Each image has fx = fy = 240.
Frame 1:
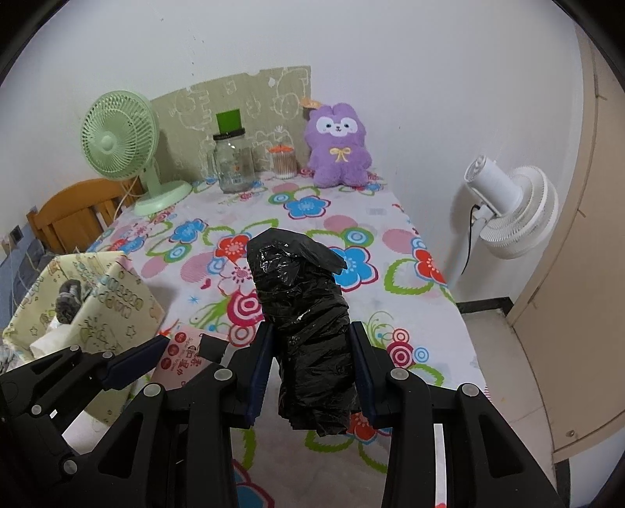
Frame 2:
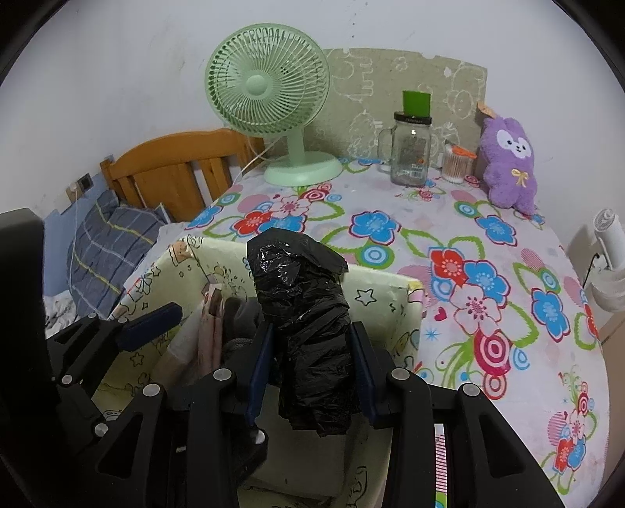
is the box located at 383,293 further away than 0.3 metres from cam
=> No.
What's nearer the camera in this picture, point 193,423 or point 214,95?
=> point 193,423
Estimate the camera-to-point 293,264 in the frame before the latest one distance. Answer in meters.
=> 0.114
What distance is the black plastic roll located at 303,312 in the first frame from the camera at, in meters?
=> 0.110
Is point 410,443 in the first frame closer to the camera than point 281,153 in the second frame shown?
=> Yes.
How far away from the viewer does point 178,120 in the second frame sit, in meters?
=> 0.586
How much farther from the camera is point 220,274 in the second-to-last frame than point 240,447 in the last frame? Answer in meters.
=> 0.229
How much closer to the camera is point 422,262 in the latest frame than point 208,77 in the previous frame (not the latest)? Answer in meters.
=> 0.152
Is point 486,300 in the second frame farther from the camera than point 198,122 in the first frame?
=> No.
